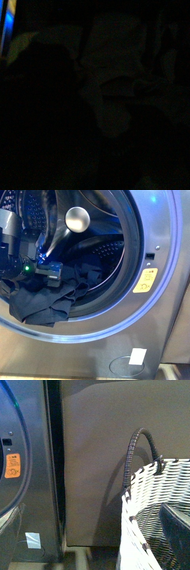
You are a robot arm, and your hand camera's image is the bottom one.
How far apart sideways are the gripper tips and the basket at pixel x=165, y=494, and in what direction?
Right 218 millimeters
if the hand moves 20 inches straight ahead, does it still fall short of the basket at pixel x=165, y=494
No
